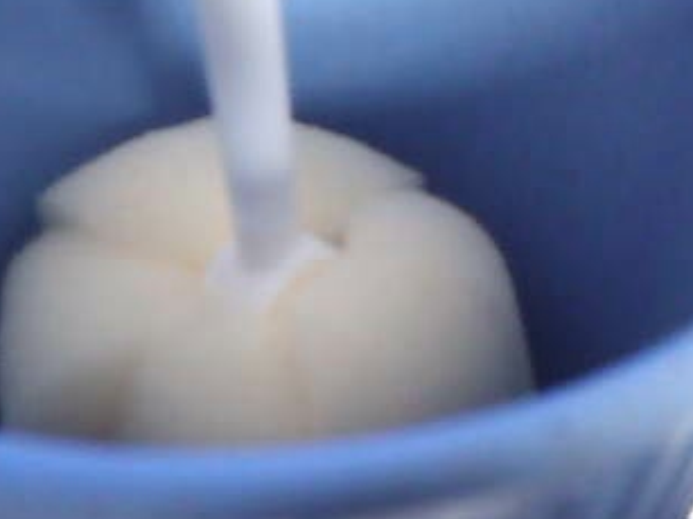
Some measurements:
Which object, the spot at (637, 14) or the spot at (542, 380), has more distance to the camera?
spot at (542, 380)

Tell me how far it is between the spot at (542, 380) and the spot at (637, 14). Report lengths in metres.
0.048

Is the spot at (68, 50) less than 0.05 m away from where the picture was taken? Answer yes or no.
No

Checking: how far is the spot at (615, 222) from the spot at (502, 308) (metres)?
0.014

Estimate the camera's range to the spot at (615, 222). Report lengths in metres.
0.106

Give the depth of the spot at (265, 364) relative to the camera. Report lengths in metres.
0.095

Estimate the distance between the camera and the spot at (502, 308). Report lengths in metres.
0.109

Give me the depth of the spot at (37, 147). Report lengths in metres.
0.110

